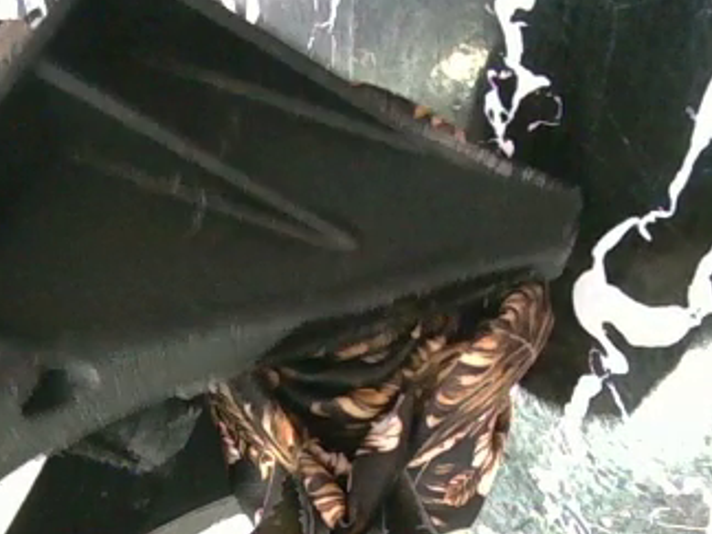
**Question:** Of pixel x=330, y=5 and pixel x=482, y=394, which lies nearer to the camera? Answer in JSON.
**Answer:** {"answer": "pixel x=482, y=394"}

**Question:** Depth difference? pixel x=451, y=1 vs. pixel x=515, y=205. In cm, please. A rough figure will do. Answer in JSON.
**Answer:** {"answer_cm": 3}

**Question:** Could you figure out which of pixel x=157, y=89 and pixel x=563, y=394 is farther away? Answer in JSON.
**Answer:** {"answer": "pixel x=563, y=394"}

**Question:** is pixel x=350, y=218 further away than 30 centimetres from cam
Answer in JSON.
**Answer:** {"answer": false}

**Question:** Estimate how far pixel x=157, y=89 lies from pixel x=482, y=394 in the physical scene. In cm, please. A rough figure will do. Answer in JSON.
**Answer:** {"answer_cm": 6}

